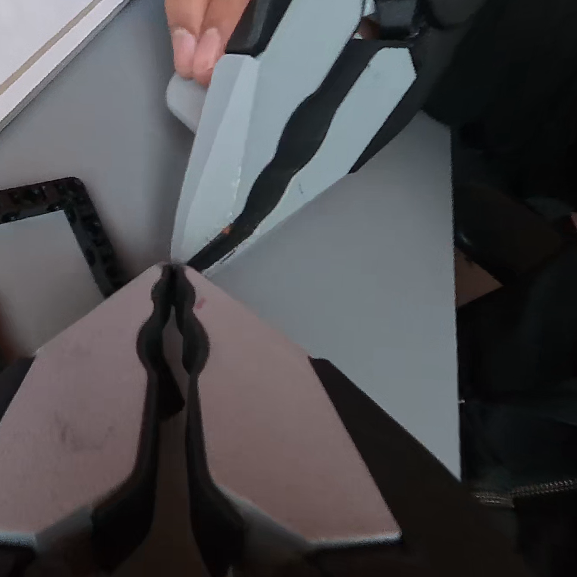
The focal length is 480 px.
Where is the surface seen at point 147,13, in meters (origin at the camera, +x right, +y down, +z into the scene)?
(-0.066, -0.124, 0.213)

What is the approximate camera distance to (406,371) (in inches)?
10.23

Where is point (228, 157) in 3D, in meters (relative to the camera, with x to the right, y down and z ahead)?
(-0.020, -0.038, 0.143)

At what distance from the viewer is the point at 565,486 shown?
29.2 cm

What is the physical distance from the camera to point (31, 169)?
0.151 metres

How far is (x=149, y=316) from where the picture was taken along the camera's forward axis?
10.3 cm

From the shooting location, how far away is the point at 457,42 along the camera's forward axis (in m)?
0.193

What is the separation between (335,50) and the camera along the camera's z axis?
15.3 cm

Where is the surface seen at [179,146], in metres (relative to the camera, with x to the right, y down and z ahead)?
(-0.049, -0.060, 0.200)

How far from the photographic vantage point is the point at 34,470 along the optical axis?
0.211ft

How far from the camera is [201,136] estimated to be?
0.475 ft

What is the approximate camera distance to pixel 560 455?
29.8 cm
